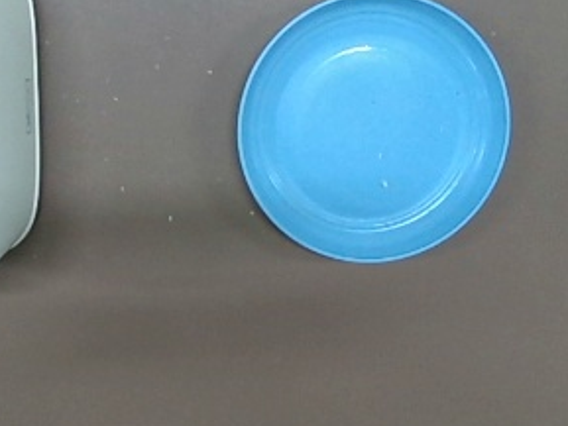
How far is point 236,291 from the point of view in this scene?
0.599 meters

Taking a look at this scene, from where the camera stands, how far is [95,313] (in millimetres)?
591

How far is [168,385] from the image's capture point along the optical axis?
61.0 centimetres

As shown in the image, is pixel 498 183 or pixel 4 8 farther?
pixel 498 183

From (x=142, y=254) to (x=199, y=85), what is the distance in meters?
0.137

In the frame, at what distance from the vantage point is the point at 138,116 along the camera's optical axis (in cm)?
56.1

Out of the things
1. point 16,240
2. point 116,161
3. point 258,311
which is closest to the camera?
point 16,240

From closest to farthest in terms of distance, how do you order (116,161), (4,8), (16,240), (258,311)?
1. (4,8)
2. (16,240)
3. (116,161)
4. (258,311)

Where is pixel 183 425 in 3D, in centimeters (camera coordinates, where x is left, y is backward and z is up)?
(8.2, -61.9, -17.1)

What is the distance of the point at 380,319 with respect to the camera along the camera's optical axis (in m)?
0.617

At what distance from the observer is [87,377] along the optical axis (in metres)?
0.602

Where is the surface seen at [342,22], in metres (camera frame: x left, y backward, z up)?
(-0.041, -0.550, 0.138)

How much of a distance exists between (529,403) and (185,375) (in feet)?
0.917

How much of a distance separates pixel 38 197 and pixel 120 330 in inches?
4.87

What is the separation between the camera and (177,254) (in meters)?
0.587

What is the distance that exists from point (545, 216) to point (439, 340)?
0.416 feet

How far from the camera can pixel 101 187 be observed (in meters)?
0.569

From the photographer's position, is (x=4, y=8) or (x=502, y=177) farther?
(x=502, y=177)

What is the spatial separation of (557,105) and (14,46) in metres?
0.398

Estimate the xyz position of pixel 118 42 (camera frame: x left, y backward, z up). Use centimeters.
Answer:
(12.2, -54.7, 12.6)

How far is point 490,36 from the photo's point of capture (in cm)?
57.7

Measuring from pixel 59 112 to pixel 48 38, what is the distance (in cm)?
5.6

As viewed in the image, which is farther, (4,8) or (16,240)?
(16,240)
